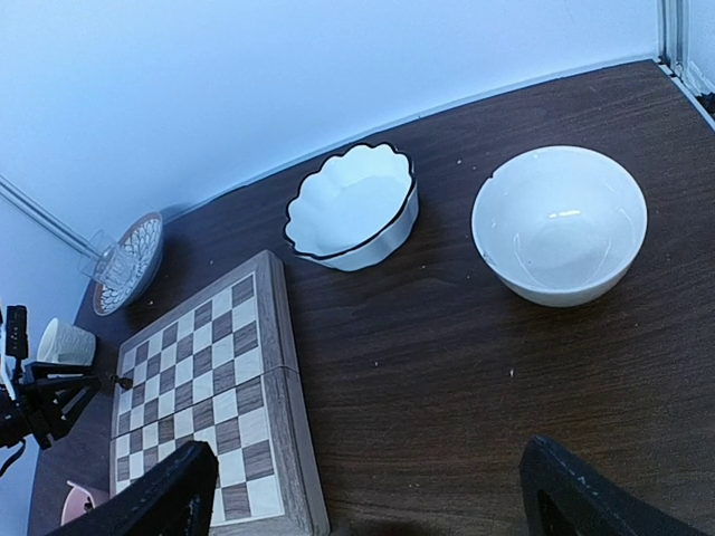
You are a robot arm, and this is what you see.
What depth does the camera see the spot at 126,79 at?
Depth: 42.6 centimeters.
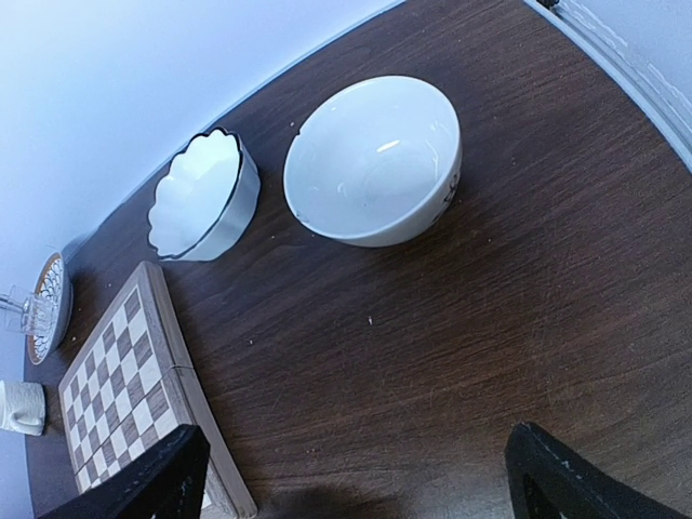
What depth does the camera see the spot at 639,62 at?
Depth: 22.1 centimeters.
